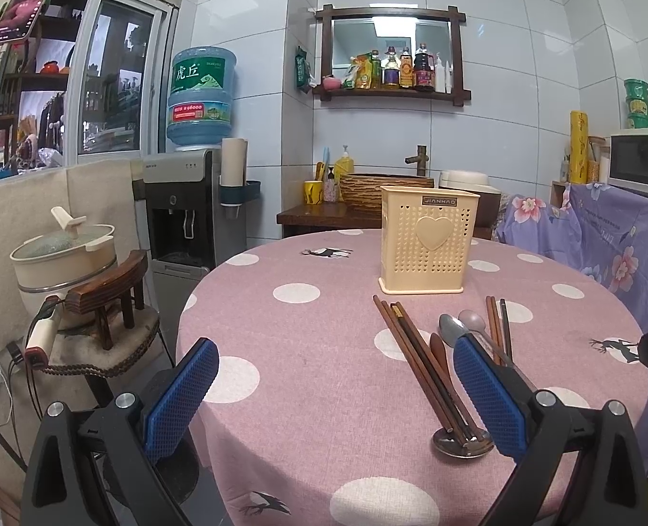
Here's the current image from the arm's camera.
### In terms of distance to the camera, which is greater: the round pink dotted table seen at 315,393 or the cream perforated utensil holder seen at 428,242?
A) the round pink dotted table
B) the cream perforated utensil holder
B)

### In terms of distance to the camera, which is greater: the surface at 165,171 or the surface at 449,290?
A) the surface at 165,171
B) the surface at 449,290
A)

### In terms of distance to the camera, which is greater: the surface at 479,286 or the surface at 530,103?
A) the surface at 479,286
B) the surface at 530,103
B)

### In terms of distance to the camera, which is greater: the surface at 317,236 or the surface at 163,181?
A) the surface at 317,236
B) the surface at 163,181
B)

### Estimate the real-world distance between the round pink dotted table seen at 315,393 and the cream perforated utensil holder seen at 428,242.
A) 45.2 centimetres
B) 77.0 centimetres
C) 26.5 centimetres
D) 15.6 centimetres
C)

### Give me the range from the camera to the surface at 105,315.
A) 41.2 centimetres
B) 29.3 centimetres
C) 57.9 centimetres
A)

